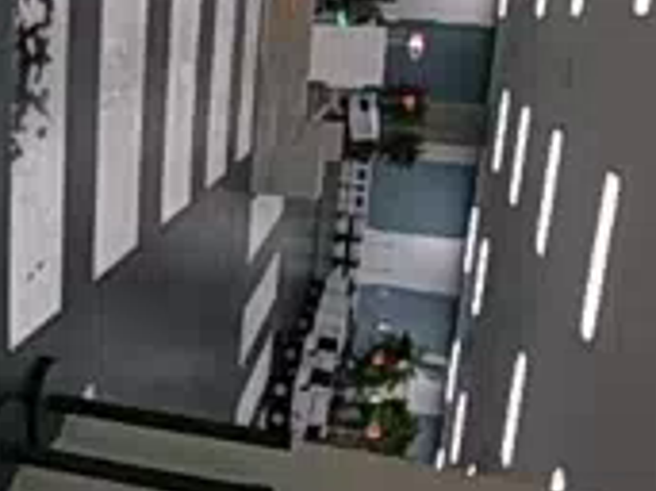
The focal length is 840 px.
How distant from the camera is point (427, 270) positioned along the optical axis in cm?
1460.7

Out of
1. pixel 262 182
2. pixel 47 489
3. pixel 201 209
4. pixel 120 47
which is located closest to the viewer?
pixel 47 489

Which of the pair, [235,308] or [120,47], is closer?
[120,47]

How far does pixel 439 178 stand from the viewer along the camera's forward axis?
47.208 feet

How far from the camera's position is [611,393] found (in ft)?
19.317

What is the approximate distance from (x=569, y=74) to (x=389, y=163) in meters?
6.197

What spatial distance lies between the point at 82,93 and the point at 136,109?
66.0cm

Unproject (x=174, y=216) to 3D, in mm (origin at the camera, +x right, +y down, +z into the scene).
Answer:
(-836, -156, 4438)

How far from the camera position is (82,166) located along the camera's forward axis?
9.763ft

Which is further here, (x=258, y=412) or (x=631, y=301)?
(x=258, y=412)

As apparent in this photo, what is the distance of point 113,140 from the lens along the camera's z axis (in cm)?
328.9

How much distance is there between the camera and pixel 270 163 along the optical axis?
675.8 centimetres

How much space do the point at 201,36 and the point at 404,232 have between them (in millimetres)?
10294

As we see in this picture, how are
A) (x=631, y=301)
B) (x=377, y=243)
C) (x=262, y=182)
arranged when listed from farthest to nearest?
(x=377, y=243) → (x=262, y=182) → (x=631, y=301)

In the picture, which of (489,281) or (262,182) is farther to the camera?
(489,281)

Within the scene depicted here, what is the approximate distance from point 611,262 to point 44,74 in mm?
4721

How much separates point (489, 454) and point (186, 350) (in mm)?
5717

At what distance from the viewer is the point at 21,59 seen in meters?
2.359

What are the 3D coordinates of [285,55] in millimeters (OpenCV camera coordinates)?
(-370, -1609, 6990)

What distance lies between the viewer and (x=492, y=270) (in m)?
11.544

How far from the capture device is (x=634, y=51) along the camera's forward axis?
244.96 inches

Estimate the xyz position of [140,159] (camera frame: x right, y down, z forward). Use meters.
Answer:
(-0.853, -0.391, 3.674)

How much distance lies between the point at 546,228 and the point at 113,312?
5.915m
